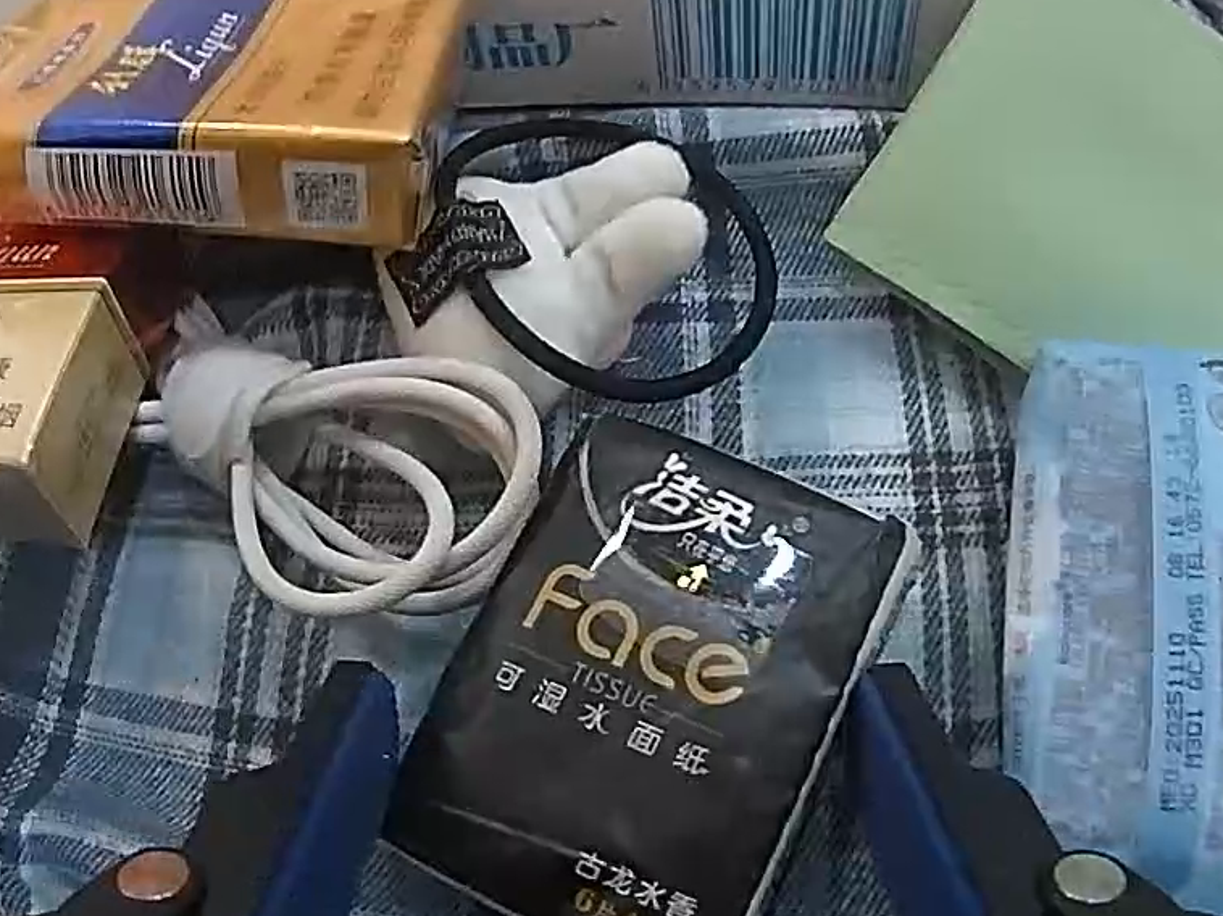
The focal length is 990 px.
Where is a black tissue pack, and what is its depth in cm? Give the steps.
Position in the image: (647, 695)
Edge pixels: (470, 627), (822, 775)
Apparent size = sqrt((822 - 470)**2 + (775 - 627)**2) = 382 px
True size ~ 4.5 cm
Distance = focal length * true size / apparent size = 990 * 4.5 / 382 = 11.7 cm
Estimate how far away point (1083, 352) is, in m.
0.122
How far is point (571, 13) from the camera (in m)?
0.169
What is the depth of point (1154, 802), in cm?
9.4
